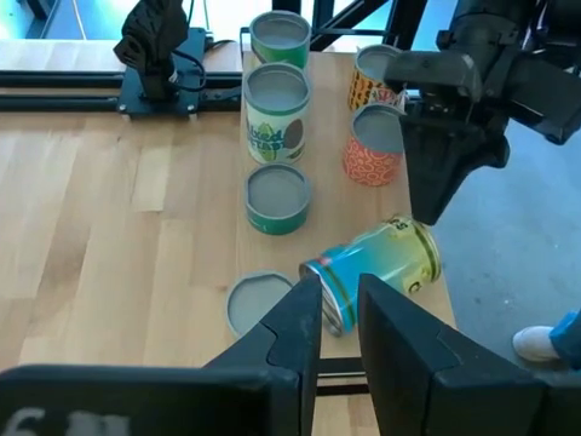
The z-distance from the camera to the surface at (386, 127) is 15 inches.
The z-distance from the camera to the surface at (478, 21) is 11 inches.
In this photo, of the surface at (214, 288) and the surface at (369, 247), the more distant one is the surface at (214, 288).
The distance from the camera to the surface at (421, 227) is 13 inches.
The camera is separated from the surface at (420, 104) by 11 inches.
The distance between the lens and the surface at (539, 58) is 11 inches.
